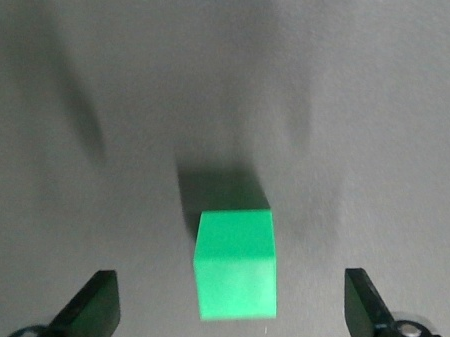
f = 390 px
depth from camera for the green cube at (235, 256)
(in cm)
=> 16.5cm.
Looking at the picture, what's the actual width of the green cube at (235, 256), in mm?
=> 34mm.
